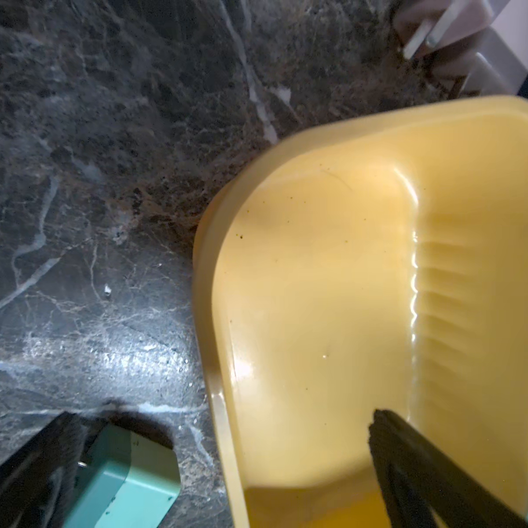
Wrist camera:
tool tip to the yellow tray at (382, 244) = 14.0 centimeters
